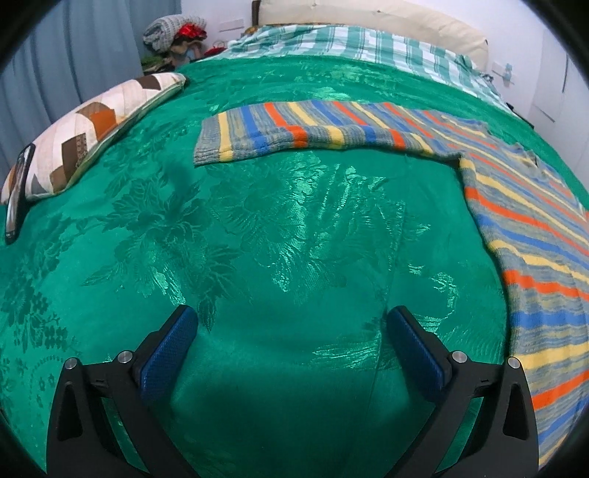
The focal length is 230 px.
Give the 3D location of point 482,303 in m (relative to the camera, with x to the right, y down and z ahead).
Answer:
(0.102, 0.032, 0.086)

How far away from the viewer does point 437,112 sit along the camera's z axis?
0.859 feet

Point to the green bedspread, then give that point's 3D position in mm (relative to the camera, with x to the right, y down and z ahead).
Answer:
[276, 239], at (-8, -2, 114)

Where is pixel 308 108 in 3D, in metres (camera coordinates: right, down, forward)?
(0.018, -0.150, 0.220)

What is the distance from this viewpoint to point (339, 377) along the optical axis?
0.07 meters

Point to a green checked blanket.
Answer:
(350,40)

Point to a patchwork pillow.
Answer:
[92, 128]

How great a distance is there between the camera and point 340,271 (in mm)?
102

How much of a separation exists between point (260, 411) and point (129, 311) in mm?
78

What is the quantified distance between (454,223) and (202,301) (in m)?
0.15

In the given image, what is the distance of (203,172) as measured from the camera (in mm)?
155

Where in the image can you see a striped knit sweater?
(533, 235)

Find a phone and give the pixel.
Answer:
(18,194)

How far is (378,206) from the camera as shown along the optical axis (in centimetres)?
12.9

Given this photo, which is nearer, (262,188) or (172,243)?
(172,243)

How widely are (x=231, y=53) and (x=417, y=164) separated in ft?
4.68

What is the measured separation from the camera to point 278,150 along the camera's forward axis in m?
0.17

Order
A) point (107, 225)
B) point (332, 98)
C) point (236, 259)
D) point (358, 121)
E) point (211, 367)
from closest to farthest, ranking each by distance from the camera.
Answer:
1. point (211, 367)
2. point (236, 259)
3. point (107, 225)
4. point (358, 121)
5. point (332, 98)

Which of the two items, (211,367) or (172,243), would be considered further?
(172,243)

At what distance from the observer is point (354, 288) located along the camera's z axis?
0.316 feet

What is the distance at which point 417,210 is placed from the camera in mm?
128

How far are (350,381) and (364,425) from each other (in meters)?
0.02

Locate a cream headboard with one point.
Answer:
(368, 14)
